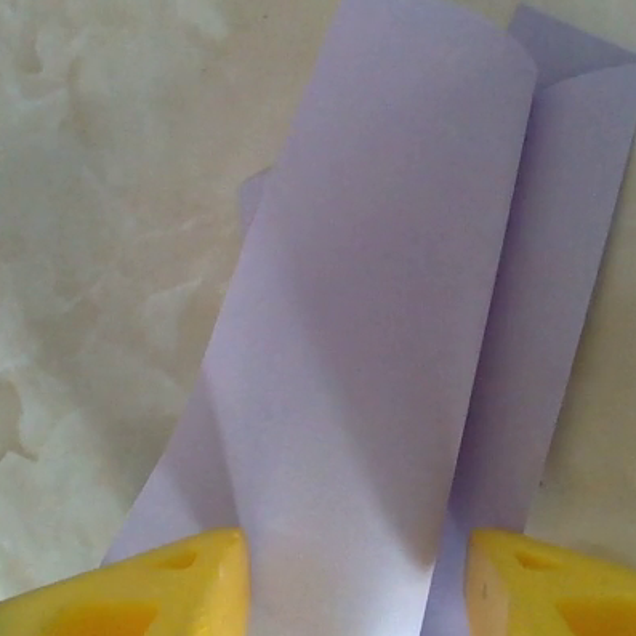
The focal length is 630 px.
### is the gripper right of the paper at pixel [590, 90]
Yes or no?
No.

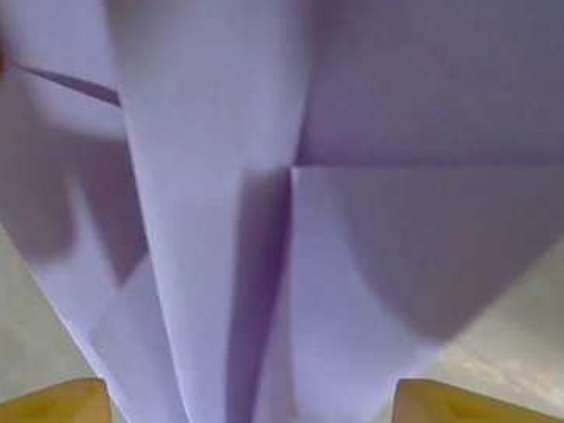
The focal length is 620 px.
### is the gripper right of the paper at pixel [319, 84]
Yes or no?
No.

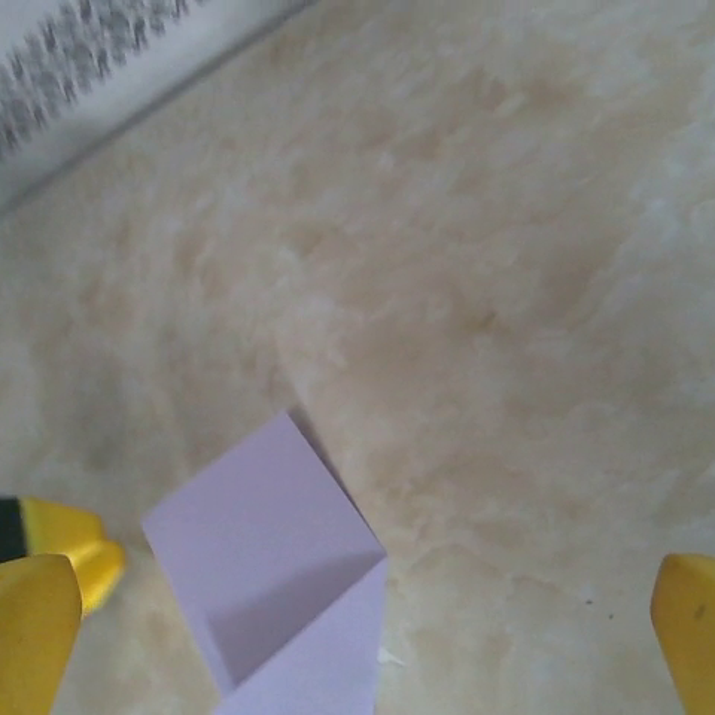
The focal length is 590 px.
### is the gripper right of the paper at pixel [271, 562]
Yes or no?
Yes.

